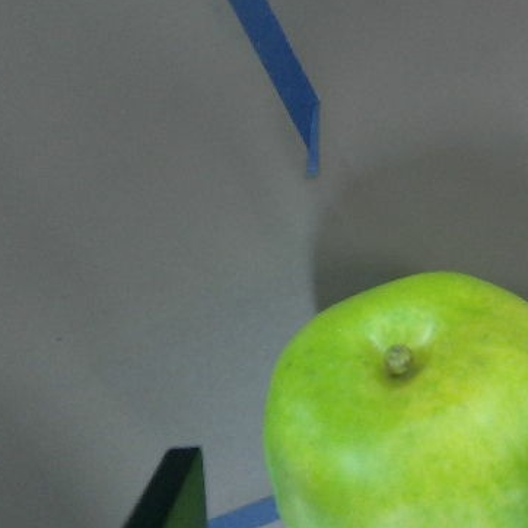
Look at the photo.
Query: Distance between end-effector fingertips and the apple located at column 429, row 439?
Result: roughly 1.5 cm
